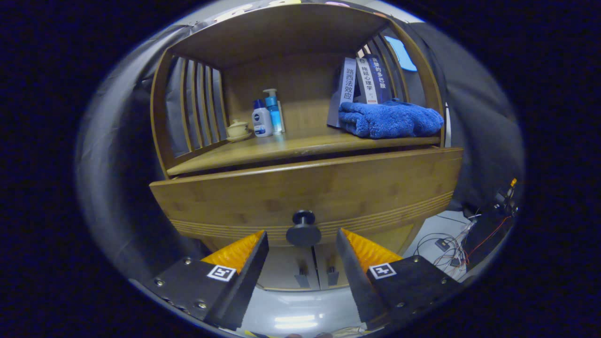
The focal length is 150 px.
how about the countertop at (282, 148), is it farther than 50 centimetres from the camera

nope

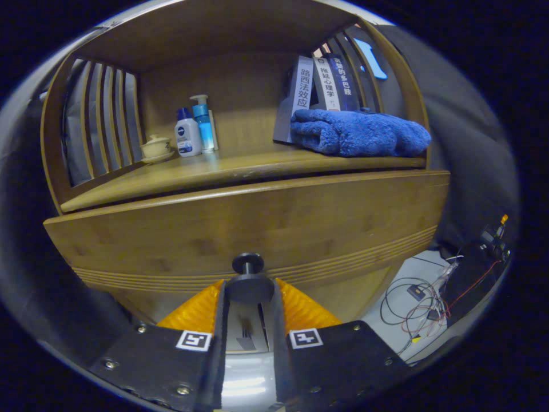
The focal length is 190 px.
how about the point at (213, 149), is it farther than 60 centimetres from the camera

nope

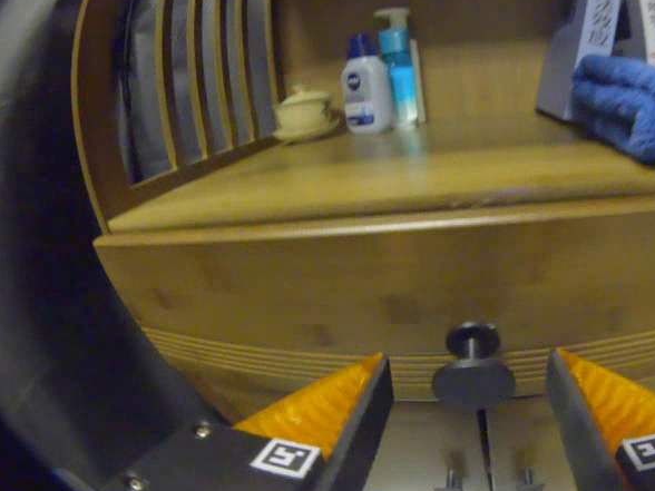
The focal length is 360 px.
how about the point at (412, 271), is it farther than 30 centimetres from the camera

nope

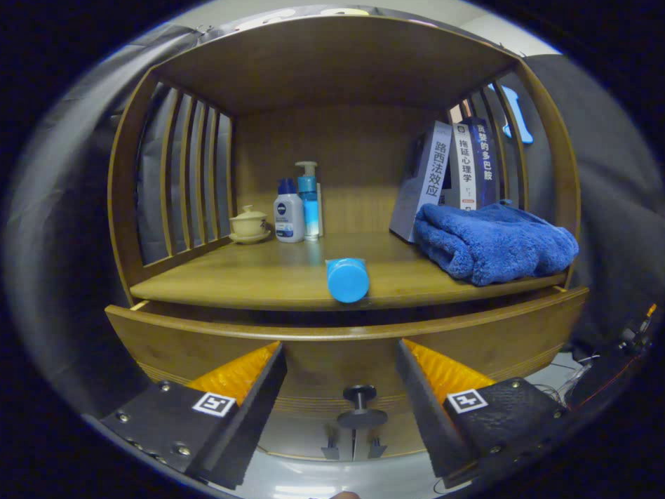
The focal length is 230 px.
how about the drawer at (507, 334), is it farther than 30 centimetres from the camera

nope

